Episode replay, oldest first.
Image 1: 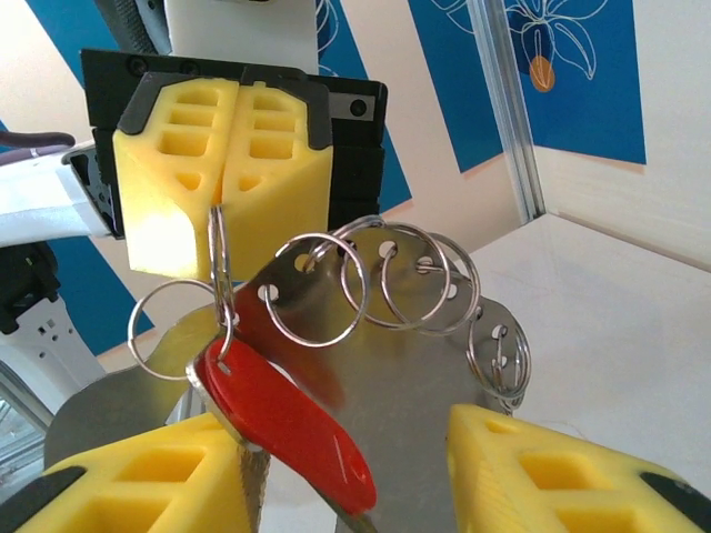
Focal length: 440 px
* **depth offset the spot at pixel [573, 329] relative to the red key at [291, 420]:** 500 mm
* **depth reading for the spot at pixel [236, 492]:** 70 mm
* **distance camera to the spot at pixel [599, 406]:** 470 mm
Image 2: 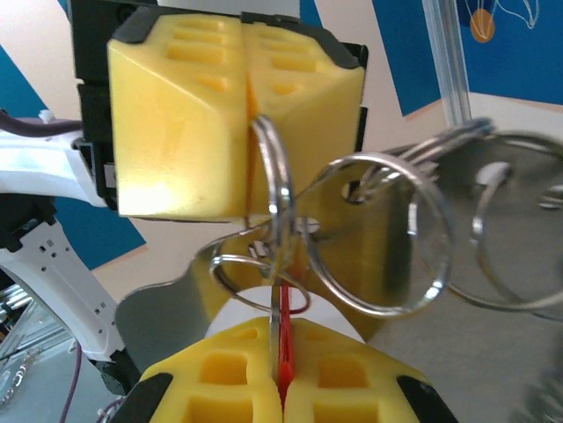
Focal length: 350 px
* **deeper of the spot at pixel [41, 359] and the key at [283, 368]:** the spot at pixel [41, 359]
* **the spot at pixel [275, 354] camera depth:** 70 mm
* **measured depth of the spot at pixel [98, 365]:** 463 mm
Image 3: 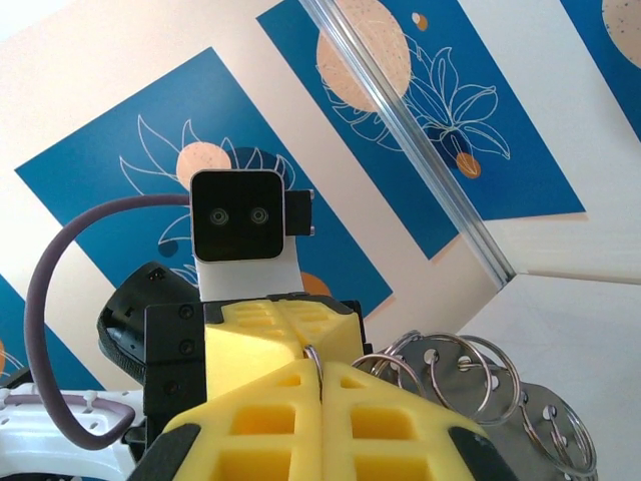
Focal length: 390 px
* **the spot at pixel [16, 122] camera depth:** 667 mm
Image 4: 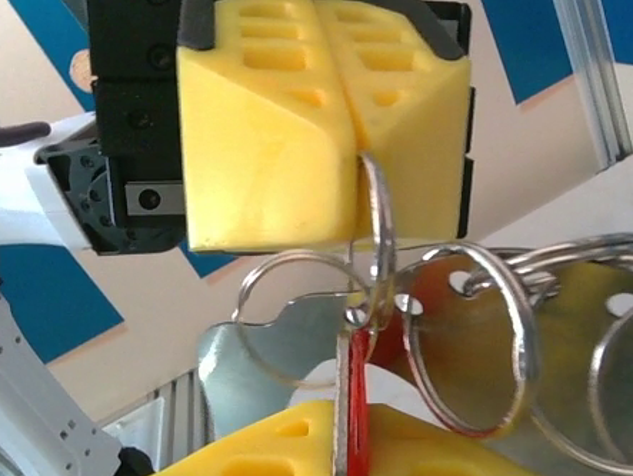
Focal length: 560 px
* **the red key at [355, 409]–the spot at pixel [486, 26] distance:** 780 mm
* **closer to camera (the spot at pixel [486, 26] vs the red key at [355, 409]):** the red key at [355, 409]
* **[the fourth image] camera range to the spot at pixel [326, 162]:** 73 mm
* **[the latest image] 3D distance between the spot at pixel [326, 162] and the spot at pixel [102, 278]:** 767 mm
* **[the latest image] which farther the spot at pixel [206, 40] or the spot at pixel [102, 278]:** the spot at pixel [102, 278]
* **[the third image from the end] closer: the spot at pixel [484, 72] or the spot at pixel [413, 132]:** the spot at pixel [484, 72]
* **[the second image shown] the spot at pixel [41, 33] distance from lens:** 587 mm
